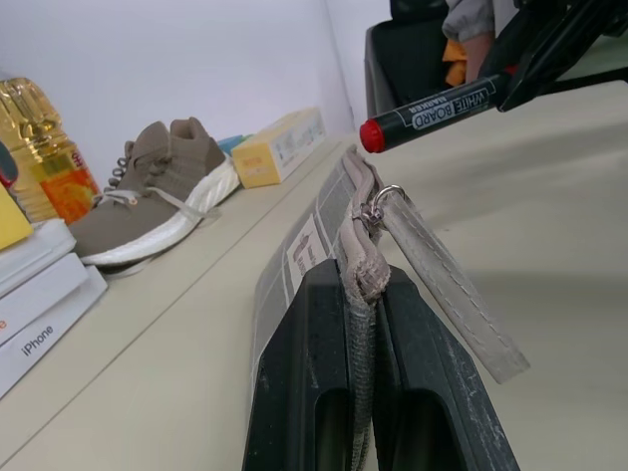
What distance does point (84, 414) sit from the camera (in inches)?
8.76

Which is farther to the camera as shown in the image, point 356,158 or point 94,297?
point 94,297

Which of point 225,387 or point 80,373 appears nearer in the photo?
point 225,387

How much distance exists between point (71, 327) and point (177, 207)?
164 millimetres

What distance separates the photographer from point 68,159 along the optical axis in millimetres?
512

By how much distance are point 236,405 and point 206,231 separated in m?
0.275

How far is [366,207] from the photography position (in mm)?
102

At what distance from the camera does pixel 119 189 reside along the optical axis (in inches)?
17.42

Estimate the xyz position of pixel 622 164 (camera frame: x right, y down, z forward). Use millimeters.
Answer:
(241, -56, 306)

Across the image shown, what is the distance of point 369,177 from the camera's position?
126 millimetres

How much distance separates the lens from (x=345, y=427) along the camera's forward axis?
0.199ft

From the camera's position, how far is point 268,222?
0.414 metres

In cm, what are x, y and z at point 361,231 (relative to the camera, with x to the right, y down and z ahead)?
(1.1, -0.1, 9.2)

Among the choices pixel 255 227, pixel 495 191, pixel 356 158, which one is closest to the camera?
pixel 356 158

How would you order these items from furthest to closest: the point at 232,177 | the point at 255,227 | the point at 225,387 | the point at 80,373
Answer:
the point at 232,177
the point at 255,227
the point at 80,373
the point at 225,387

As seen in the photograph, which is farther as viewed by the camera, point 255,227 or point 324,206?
point 255,227

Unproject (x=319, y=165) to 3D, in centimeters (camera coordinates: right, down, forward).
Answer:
(0.7, -9.8, 55.3)

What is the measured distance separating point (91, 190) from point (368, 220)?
21.35 inches

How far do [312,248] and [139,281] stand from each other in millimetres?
262

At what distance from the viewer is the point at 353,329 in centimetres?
7.2

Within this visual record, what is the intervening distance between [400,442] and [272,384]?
23 mm

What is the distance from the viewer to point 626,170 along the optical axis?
29.6cm

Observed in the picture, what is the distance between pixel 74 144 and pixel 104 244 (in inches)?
9.23
